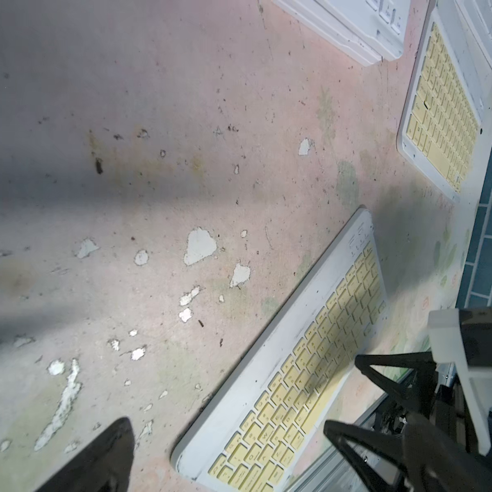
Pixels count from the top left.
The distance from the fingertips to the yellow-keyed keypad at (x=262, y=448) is 17.0 centimeters.
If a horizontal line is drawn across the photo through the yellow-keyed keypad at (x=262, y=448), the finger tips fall above it.
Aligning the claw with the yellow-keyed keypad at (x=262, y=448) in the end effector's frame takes 0.6 centimeters left and 15.0 centimeters down.
